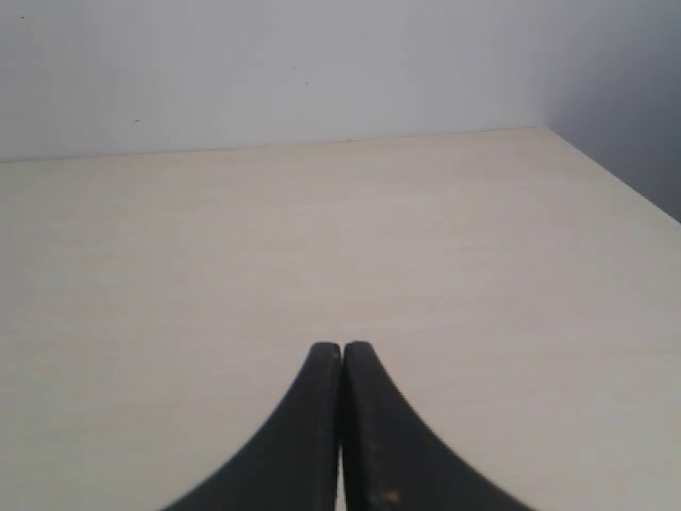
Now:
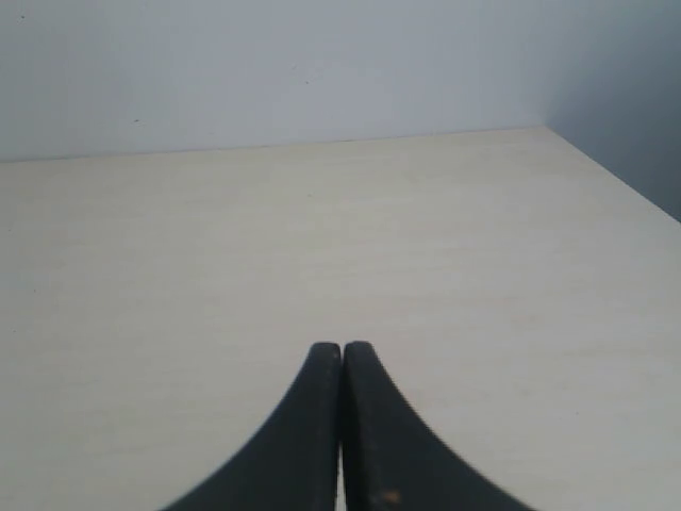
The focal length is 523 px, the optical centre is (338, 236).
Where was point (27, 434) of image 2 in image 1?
[25, 435]
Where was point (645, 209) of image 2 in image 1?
[645, 209]
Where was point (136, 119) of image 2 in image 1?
[136, 120]
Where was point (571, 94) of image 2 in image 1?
[571, 94]
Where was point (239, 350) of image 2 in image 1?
[239, 350]
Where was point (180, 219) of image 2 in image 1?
[179, 220]
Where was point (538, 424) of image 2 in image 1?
[539, 424]
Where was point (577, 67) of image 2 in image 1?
[576, 68]
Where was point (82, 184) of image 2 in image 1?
[81, 185]
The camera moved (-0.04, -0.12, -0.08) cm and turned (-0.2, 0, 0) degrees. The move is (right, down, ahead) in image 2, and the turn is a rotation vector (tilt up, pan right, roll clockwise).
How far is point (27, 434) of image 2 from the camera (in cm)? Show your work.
In image 1: (25, 435)
Lens distortion: small
Without the rotation = (25, 435) rotated by (0.2, 0, 0) degrees = (25, 433)
Shift in x = 25 - 27 = -2 px, too small to triangulate
Estimated depth ≈ 30.8 cm
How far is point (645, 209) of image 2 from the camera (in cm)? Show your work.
In image 1: (645, 209)
Lens distortion: small
Without the rotation = (645, 209) rotated by (0.2, 0, 0) degrees = (645, 207)
Shift in y = 207 - 209 = -2 px, too small to triangulate
Estimated depth ≈ 51.4 cm
